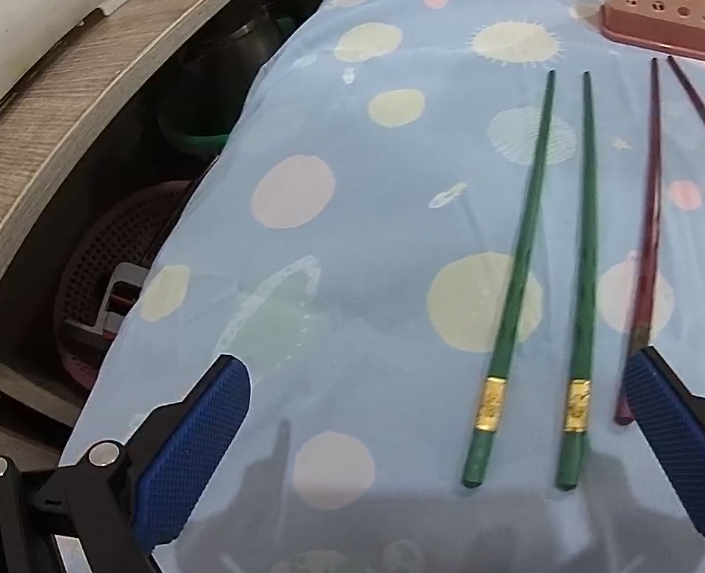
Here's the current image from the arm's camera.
1. Which one is deeper in the image, the spot at pixel (57, 281) or the spot at pixel (420, 195)?
[A] the spot at pixel (57, 281) [B] the spot at pixel (420, 195)
A
2. More than 300 mm between the camera and the spot at pixel (306, 343)?
[A] Yes [B] No
B
3. Determine whether the spot at pixel (543, 437) is positioned farther from the camera than the spot at pixel (450, 240).
[A] No [B] Yes
A
4. I need to know: is the spot at pixel (544, 204) nearer the camera than the spot at pixel (257, 521) is?
[A] Yes [B] No
B
